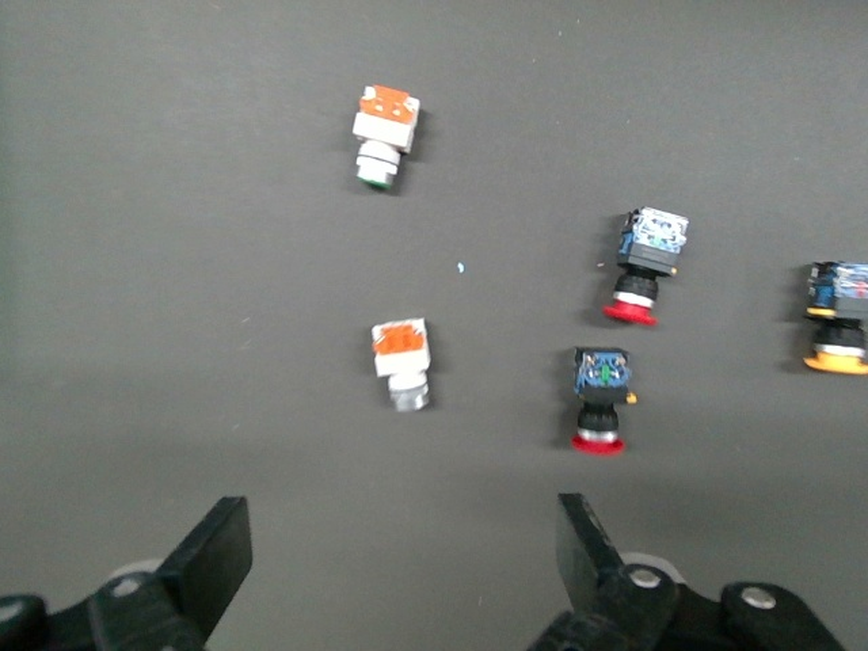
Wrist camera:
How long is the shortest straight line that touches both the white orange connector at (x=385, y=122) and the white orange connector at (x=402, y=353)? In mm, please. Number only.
92
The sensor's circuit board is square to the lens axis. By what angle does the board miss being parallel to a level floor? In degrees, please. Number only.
9
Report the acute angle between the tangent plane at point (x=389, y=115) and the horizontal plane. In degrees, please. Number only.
1
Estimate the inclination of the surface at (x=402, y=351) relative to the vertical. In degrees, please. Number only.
84
